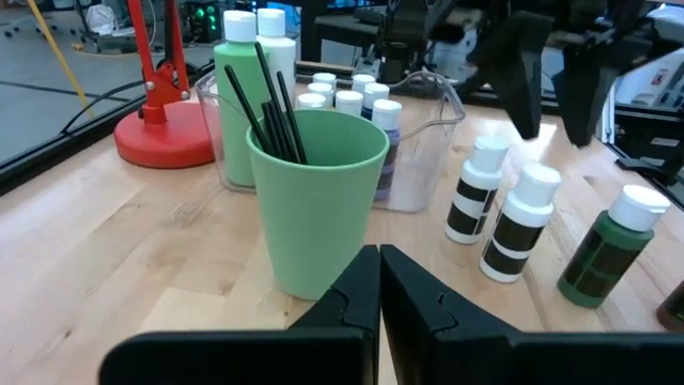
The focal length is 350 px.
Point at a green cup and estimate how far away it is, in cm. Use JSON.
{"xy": [322, 198], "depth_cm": 19.6}
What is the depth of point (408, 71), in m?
0.69
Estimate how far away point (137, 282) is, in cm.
26.0
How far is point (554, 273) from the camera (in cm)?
30.7
